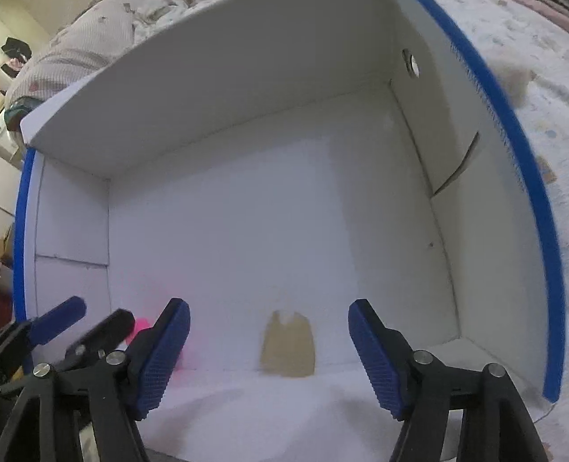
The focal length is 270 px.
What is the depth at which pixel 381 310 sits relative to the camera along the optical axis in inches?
7.00

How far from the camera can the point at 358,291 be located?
0.18 meters

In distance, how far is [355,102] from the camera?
21.0cm

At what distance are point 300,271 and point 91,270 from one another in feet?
0.71

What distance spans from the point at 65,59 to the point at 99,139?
45.8 cm

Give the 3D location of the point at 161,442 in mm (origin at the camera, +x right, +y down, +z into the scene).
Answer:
(-56, 100, 90)

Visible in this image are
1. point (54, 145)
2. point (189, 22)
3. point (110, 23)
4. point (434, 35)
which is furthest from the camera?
point (110, 23)

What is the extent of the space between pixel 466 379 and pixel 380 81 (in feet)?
0.73

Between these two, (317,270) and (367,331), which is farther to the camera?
(317,270)

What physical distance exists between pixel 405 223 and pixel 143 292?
24.1 cm

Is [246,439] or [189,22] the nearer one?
[246,439]

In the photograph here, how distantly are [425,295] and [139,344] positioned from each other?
0.575ft

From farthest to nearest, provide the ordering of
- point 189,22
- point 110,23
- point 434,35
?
point 110,23 → point 189,22 → point 434,35

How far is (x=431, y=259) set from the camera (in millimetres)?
174

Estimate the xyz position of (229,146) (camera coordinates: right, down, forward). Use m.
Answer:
(-0.049, -0.077, 0.238)

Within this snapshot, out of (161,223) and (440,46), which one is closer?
(440,46)

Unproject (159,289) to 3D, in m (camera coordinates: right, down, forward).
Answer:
(-0.115, 0.054, 0.232)

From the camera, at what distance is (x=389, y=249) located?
0.18 m

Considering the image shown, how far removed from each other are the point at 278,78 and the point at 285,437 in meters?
0.23

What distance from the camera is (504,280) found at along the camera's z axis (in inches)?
3.67

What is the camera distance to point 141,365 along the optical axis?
0.220ft

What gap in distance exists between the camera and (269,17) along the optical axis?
0.13m

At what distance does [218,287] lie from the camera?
21.5 centimetres
